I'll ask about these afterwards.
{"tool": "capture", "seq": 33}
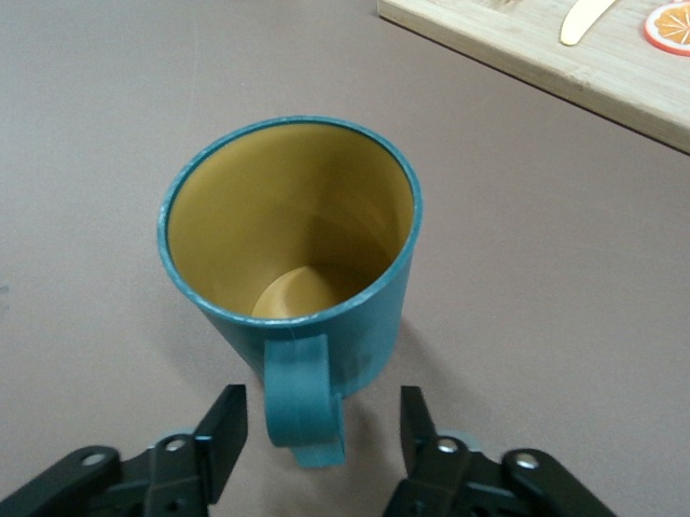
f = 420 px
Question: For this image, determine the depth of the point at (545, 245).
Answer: 9.0 inches

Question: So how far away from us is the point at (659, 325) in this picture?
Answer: 7.9 inches

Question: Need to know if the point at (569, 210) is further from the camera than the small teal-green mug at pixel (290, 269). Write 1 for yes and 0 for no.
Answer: 1

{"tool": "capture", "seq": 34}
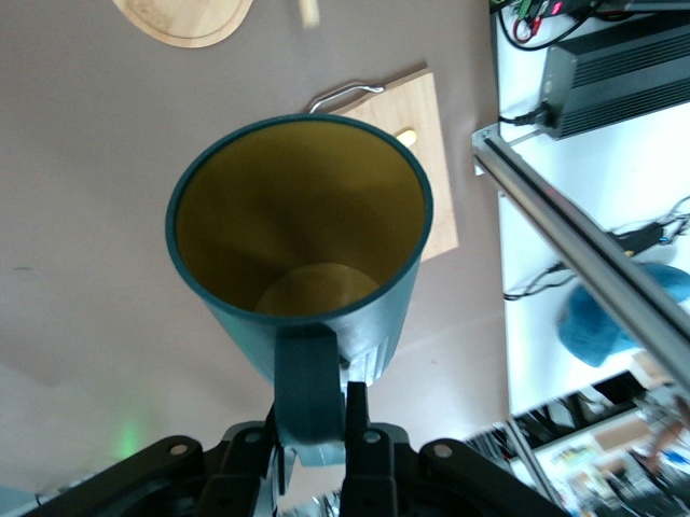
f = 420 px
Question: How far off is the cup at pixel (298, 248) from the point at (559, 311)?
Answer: 41.4 inches

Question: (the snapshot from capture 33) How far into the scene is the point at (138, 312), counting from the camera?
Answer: 8.5 inches

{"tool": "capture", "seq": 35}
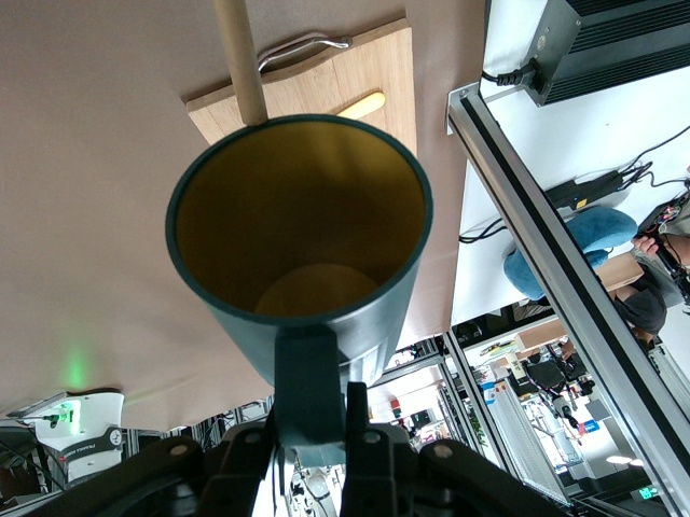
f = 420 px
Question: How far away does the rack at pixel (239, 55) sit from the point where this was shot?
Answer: 4.9 inches

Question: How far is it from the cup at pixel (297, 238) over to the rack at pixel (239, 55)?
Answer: 2.8 inches

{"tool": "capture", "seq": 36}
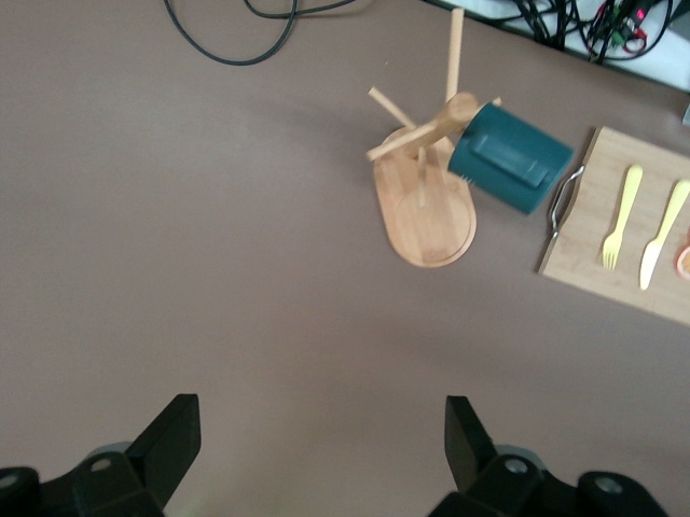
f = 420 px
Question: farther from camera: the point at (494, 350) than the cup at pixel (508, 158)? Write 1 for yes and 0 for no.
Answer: 1

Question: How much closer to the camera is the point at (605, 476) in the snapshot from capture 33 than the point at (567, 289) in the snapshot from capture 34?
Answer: 32.4 inches

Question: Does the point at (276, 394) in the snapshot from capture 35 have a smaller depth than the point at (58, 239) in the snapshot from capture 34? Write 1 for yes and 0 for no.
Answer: 1

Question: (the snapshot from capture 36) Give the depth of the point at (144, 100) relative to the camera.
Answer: 24.6 inches

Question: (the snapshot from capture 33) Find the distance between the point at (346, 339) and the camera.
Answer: 4.6 inches

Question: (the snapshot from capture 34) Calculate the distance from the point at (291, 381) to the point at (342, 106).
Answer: 18.8 inches

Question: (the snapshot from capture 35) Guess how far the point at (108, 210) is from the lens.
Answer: 20.3 inches

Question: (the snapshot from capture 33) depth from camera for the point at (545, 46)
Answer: 12.2 inches

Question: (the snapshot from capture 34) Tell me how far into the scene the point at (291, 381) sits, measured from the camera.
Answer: 3.9 inches

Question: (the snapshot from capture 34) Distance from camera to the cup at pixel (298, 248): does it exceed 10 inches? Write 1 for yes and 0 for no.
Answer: 0

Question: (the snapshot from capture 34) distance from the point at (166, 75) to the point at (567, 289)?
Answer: 36.9 inches

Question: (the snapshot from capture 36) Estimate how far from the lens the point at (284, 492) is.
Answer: 28.1 inches

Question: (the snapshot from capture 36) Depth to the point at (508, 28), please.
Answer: 24.5 inches

